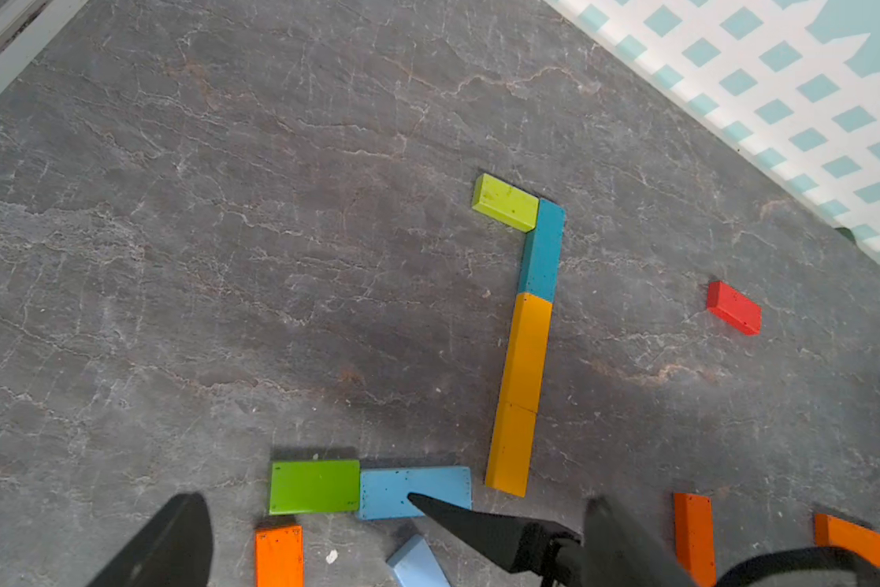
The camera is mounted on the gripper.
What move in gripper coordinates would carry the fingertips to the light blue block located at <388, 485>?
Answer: Left by 0.003 m, down by 0.232 m and forward by 0.192 m.
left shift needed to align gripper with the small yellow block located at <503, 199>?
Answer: No.
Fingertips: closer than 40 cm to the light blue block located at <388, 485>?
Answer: Yes.
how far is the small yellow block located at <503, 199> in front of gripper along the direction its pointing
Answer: 0.374 m.
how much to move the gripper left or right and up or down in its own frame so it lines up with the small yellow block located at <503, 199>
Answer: Right by 0.102 m and down by 0.107 m.
